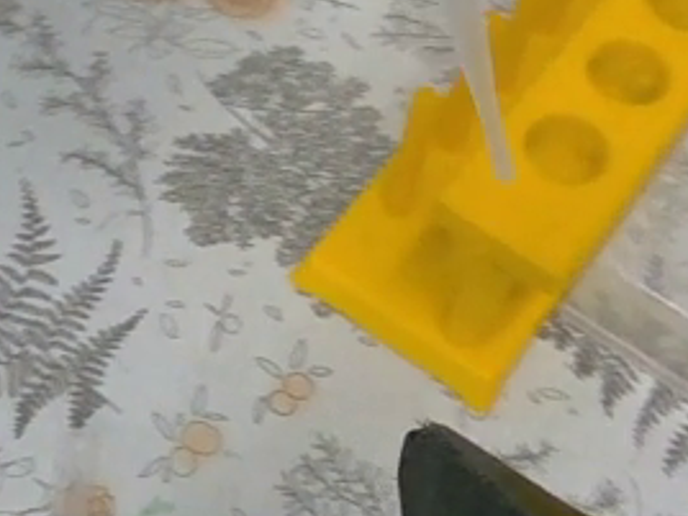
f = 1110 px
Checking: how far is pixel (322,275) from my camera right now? 14.8in.
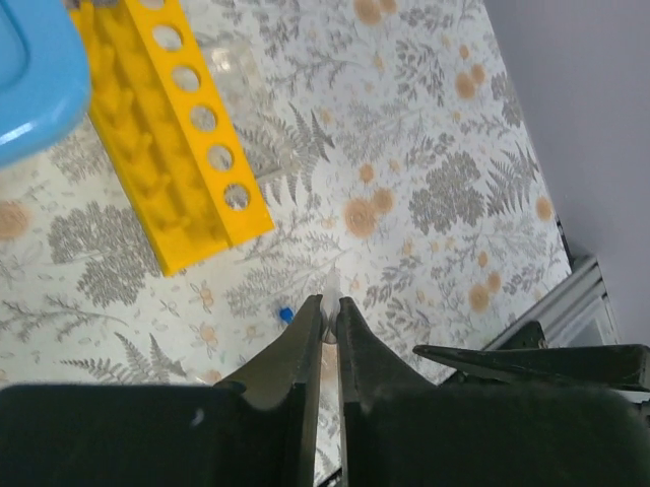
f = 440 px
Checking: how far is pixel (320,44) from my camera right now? 20.0in.
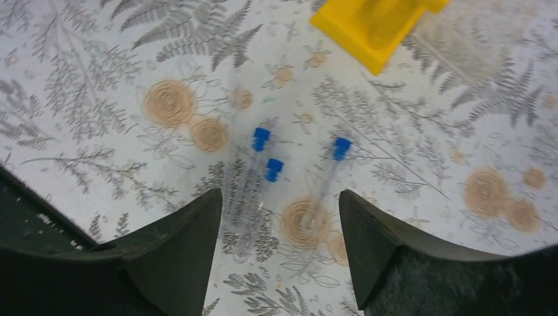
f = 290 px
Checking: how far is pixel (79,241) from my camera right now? 8.2in.
